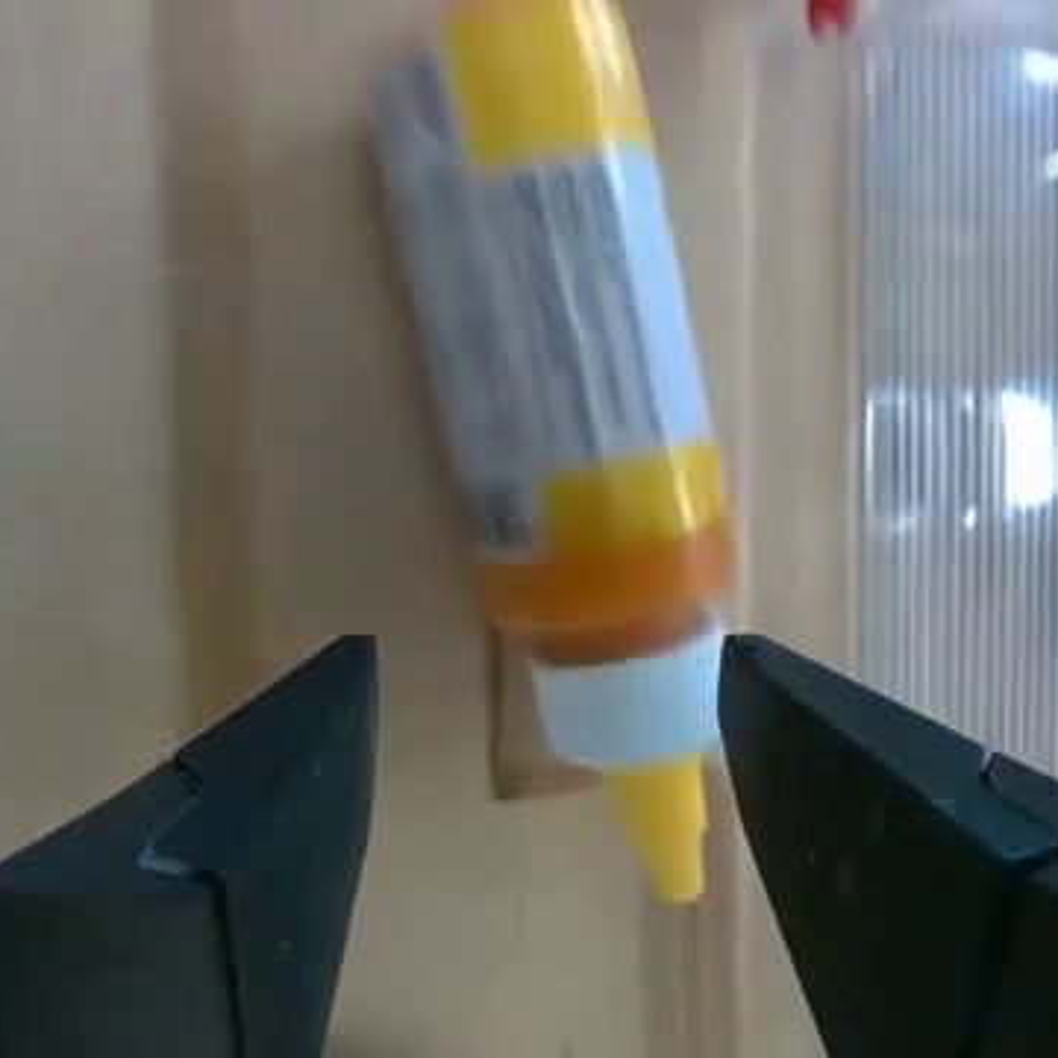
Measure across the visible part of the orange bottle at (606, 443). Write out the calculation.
Actual span ≈ 3.1 cm
Edges: (458, 477), (710, 420)
Span in pixels = √((710 - 458)² + (477 - 420)²) = 258 px
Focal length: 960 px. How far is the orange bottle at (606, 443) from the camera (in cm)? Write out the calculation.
Depth = focal length · actual span / span in pixels = 960 · 3.1 / 258 = 11.5 cm
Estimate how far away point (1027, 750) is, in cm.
17.6
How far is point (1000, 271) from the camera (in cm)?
17.0
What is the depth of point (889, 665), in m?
0.162
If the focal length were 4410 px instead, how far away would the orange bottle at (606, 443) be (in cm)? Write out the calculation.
Depth = focal length · actual span / span in pixels = 4410 · 3.1 / 258 = 53.0 cm
